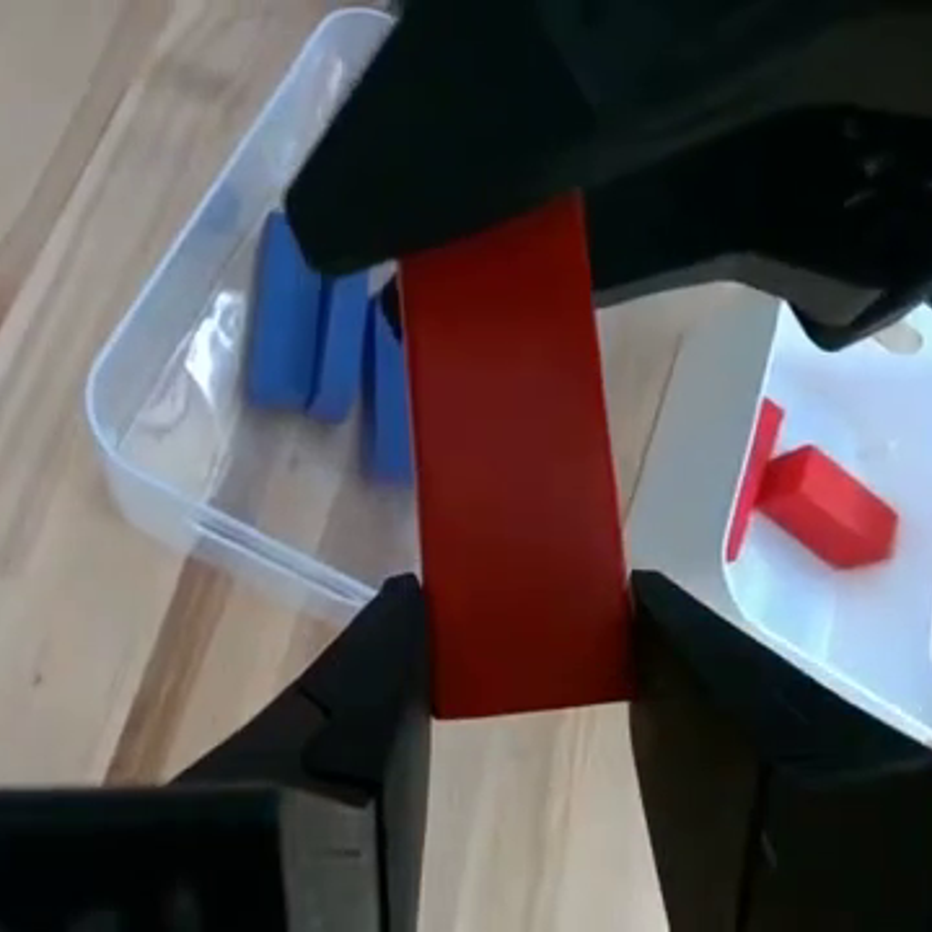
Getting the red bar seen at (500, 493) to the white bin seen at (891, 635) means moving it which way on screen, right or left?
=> right
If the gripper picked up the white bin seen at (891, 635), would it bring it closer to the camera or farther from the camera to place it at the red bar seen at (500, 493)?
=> closer
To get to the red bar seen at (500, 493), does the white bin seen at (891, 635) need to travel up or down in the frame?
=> up
